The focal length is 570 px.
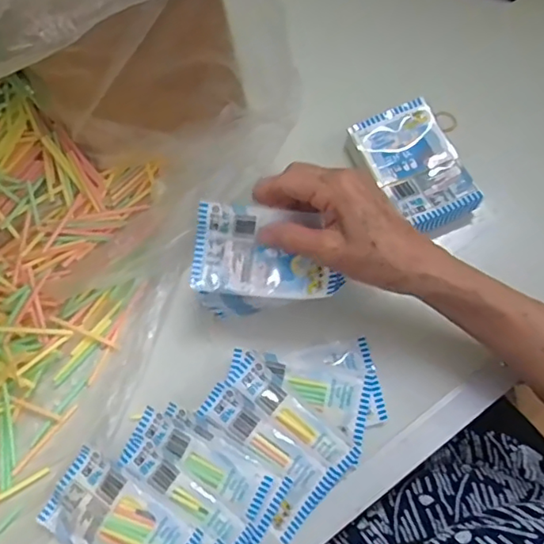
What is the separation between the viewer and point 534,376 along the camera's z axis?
1.233 ft

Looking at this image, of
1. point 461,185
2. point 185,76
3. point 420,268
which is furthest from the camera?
point 461,185

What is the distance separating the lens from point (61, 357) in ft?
1.49

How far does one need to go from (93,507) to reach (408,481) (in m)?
0.24

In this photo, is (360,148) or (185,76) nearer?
(185,76)

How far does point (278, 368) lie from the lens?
430 millimetres

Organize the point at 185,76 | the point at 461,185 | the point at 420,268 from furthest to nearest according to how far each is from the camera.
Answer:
the point at 461,185 > the point at 185,76 > the point at 420,268

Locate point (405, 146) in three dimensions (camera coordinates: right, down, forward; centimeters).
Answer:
(11.0, -10.3, 46.9)

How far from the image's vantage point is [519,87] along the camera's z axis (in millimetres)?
726

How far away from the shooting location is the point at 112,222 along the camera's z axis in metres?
0.48

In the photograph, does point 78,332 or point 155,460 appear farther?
point 78,332

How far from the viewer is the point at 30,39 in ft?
0.93

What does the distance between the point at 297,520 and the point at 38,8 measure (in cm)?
35.6

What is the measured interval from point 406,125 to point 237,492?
31.5 cm

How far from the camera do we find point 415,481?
46.6cm

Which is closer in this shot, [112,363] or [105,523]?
[105,523]

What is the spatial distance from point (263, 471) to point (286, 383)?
63mm

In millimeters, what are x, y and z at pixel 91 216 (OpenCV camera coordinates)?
(-152, -47, 483)

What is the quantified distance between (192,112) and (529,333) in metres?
0.28

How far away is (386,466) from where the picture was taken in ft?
1.36

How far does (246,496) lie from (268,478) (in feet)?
0.06

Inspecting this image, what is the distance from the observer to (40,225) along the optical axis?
47.7 cm

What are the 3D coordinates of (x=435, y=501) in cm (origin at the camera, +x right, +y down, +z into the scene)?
(12.3, 17.3, 43.9)
